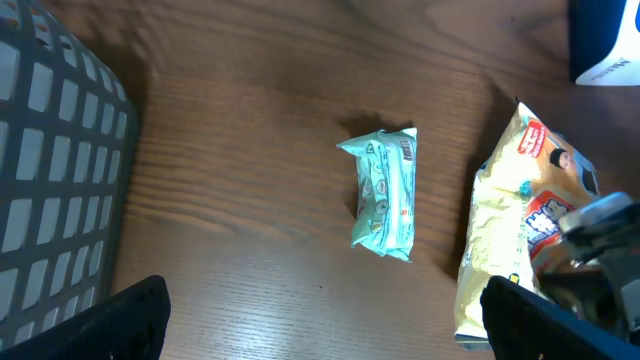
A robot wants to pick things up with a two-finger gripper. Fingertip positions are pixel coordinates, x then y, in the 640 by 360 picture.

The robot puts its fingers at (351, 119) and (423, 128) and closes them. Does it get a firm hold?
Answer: No

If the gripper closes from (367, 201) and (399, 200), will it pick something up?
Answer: No

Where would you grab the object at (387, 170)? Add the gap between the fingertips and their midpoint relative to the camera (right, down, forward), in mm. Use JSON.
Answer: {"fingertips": [[346, 187], [419, 193]], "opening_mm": 70, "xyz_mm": [58, 9, 309]}

